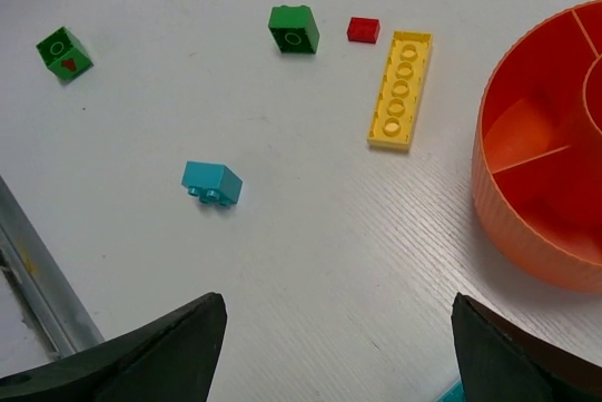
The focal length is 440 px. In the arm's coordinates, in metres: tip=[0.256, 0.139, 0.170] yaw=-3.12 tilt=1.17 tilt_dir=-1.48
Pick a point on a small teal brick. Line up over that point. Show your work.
Small teal brick: pixel (211, 183)
Where the gripper would land: (383, 342)
Gap right in the image ≈ -0.121 m
Gap up in the image ≈ 0.112 m
Image right, in the arm's axes = (cos(yaw), sin(yaw)) = (cos(-3.12), sin(-3.12)) = (-1.000, -0.022)
Image up, in the arm's axes = (-sin(yaw), cos(yaw)) = (0.022, -1.000)
Move = gap right * image right + gap up * image up = -0.121 * (-1.000, -0.022) + 0.112 * (0.022, -1.000) = (0.123, -0.109) m
Target = tip + move = (0.256, 0.139) + (0.123, -0.109) = (0.379, 0.030) m
Distance to move = sqrt(0.123^2 + (-0.109)^2) = 0.164 m
Lined up before moving (within 0.02 m)? 0.164 >= 0.02, so no
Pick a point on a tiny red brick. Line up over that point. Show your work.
Tiny red brick: pixel (364, 29)
Where the gripper would land: (383, 342)
Gap right in the image ≈ -0.012 m
Gap up in the image ≈ 0.248 m
Image right, in the arm's axes = (cos(yaw), sin(yaw)) = (cos(-3.12), sin(-3.12)) = (-1.000, -0.022)
Image up, in the arm's axes = (-sin(yaw), cos(yaw)) = (0.022, -1.000)
Move = gap right * image right + gap up * image up = -0.012 * (-1.000, -0.022) + 0.248 * (0.022, -1.000) = (0.017, -0.248) m
Target = tip + move = (0.256, 0.139) + (0.017, -0.248) = (0.273, -0.109) m
Distance to move = sqrt(0.017^2 + (-0.248)^2) = 0.249 m
Lined up before moving (within 0.02 m)? 0.249 >= 0.02, so no
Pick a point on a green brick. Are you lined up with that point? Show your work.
Green brick: pixel (293, 26)
Where the gripper would land: (383, 342)
Gap right in the image ≈ -0.064 m
Gap up in the image ≈ 0.238 m
Image right, in the arm's axes = (cos(yaw), sin(yaw)) = (cos(-3.12), sin(-3.12)) = (-1.000, -0.022)
Image up, in the arm's axes = (-sin(yaw), cos(yaw)) = (0.022, -1.000)
Move = gap right * image right + gap up * image up = -0.064 * (-1.000, -0.022) + 0.238 * (0.022, -1.000) = (0.069, -0.237) m
Target = tip + move = (0.256, 0.139) + (0.069, -0.237) = (0.325, -0.098) m
Distance to move = sqrt(0.069^2 + (-0.237)^2) = 0.247 m
Lined up (within 0.02 m)? 0.247 >= 0.02, so no
